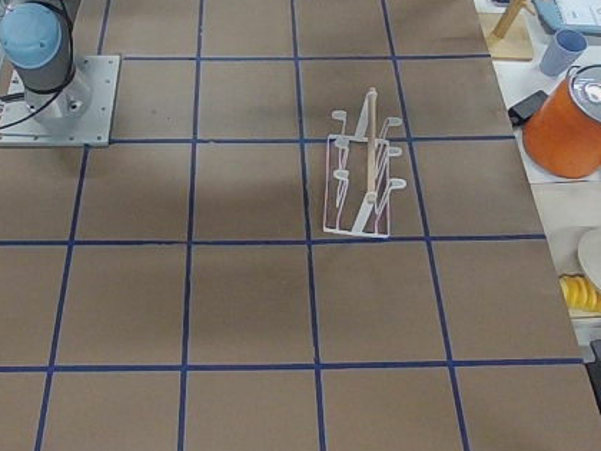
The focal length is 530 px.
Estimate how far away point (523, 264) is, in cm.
103.2
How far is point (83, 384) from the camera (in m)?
0.931
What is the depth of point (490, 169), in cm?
114.0
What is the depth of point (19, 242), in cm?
105.8
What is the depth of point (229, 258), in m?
1.045
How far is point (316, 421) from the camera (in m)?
0.899
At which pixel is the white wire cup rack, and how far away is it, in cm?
(358, 185), 111.8 cm
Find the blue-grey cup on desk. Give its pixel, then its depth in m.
(567, 46), 1.301 m
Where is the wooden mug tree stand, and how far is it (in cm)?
(511, 37), 140.6 cm
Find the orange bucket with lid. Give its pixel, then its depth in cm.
(598, 109), 105.8 cm
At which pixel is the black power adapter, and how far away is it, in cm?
(518, 113), 125.4 cm
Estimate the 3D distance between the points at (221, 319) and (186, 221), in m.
0.214
